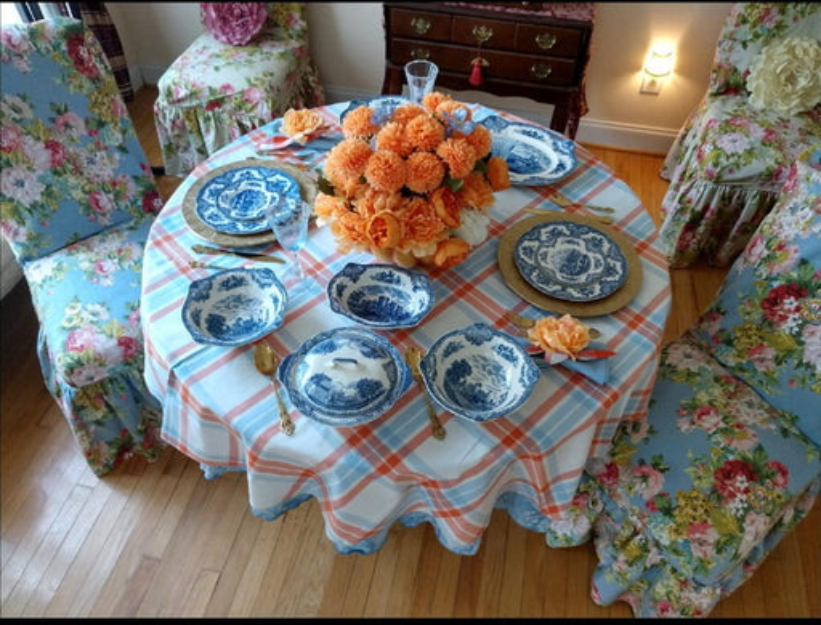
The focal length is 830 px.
* **real distance the chair seat cushion at (92, 303) to the gold charger plate at (565, 305) (feet):** 4
* **real distance point (563, 69) to point (395, 308) (feet):** 5
* **the butter knife at (238, 254) → point (42, 241) length (feet):** 2
* **depth to the butter knife at (238, 254) (feet):** 6
* **camera proximity the chair seat cushion at (92, 303) vs point (395, 308):** point (395, 308)
* **shallower of point (42, 241) and the gold charger plate at (565, 305):** gold charger plate at (565, 305)
